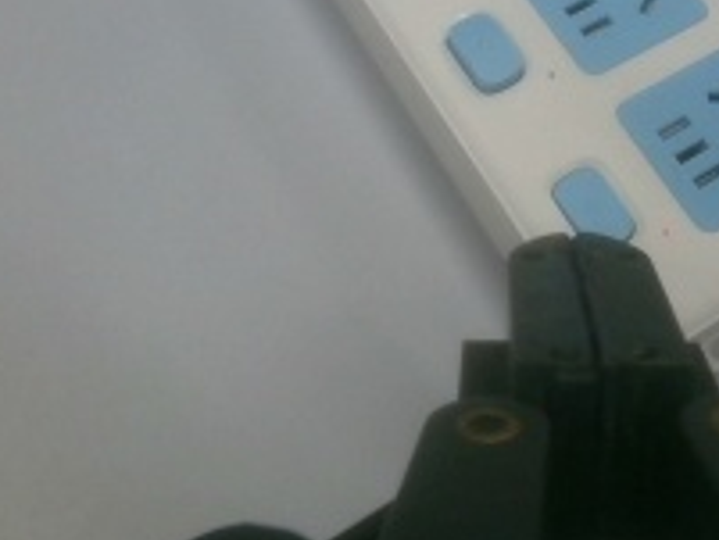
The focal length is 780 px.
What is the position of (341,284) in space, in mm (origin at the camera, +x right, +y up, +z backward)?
(-3, -3, -185)

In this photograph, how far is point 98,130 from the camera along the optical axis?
20.4cm

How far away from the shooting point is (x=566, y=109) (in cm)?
15.9

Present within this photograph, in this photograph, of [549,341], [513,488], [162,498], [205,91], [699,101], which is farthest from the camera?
[205,91]

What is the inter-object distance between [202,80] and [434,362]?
9.4 centimetres

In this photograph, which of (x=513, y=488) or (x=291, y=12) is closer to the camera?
(x=513, y=488)

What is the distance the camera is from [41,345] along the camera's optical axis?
0.622 ft

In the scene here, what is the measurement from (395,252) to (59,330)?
3.04 inches

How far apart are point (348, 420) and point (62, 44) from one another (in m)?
0.122

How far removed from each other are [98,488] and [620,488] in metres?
0.131

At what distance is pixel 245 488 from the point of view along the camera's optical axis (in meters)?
0.174

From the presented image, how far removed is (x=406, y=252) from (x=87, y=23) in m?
0.104

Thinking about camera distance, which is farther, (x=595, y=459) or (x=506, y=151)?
(x=506, y=151)

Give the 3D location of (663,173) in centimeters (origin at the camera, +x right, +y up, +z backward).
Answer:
(6.3, 2.0, -15.2)

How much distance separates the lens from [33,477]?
0.593ft

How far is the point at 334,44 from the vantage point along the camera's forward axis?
0.671 feet

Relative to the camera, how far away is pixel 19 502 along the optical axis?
17.9 centimetres

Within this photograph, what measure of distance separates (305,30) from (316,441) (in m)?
0.105

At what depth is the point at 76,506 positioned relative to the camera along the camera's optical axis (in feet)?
0.583

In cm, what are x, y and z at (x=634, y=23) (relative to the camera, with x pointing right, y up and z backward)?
(6.1, 5.5, -16.3)

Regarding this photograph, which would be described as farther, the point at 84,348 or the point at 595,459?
the point at 84,348

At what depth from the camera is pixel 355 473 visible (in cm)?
17.2

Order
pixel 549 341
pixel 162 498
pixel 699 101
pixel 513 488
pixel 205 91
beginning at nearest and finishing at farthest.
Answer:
pixel 513 488 → pixel 549 341 → pixel 699 101 → pixel 162 498 → pixel 205 91
